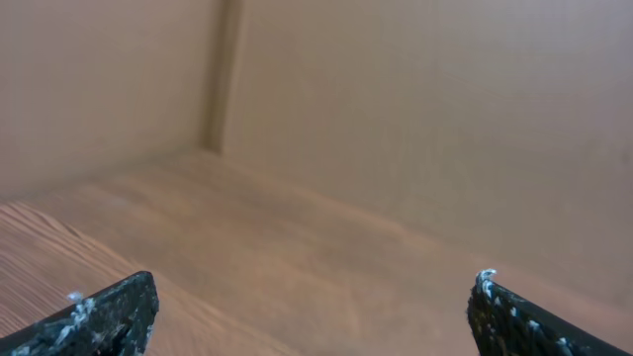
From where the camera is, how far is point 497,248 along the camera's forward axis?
0.587 metres

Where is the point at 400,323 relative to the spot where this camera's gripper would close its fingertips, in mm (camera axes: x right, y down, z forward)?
(101, 143, 293)

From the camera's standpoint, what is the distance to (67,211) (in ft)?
1.488

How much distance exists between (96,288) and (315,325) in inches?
9.49

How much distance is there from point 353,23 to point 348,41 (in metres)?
0.031

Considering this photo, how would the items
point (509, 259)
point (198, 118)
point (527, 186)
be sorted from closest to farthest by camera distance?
point (527, 186) → point (509, 259) → point (198, 118)

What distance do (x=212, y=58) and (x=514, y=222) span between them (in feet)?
2.297

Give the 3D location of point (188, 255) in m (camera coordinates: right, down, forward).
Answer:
(-0.170, 0.102, 0.421)

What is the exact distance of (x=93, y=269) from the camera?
36.5 centimetres

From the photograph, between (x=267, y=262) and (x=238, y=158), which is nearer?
(x=267, y=262)

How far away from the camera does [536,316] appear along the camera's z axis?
69 millimetres

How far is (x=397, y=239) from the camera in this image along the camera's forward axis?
0.575 meters

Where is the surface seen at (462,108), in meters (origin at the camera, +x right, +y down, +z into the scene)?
(0.250, -0.121, 0.552)

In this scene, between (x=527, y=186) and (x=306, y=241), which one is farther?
(x=527, y=186)

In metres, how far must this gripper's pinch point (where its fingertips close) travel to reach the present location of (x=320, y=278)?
0.354

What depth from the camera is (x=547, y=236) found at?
551 mm

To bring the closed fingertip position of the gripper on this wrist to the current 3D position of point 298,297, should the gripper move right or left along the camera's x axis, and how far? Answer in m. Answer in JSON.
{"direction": "left", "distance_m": 0.023}

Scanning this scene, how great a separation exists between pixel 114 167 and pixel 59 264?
0.270 metres

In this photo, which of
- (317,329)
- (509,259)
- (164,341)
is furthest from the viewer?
(509,259)

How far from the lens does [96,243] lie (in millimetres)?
405

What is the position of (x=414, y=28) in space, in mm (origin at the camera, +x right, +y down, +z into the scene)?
(167, -258, 549)

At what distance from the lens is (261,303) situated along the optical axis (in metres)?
0.374

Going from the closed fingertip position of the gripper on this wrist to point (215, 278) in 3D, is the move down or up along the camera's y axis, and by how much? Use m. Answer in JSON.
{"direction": "down", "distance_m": 0.089}

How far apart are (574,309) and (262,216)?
20.23 inches

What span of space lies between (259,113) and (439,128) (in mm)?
376

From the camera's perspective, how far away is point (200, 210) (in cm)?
53.0

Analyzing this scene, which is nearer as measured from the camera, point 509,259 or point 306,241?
point 306,241
